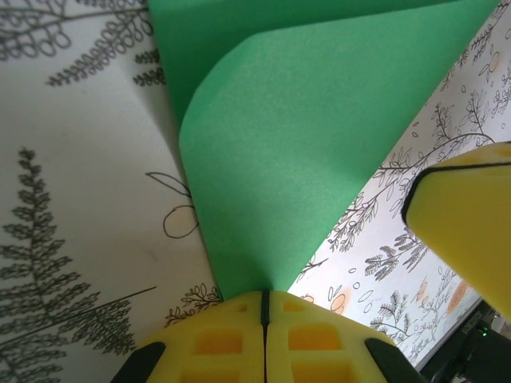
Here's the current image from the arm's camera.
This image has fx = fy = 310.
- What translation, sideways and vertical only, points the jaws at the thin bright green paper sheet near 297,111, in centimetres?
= right 0.8 and up 5.7
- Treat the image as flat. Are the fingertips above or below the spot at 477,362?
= above
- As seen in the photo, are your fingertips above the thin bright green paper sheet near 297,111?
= no
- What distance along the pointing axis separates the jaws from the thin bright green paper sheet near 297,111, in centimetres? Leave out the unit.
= 0.7
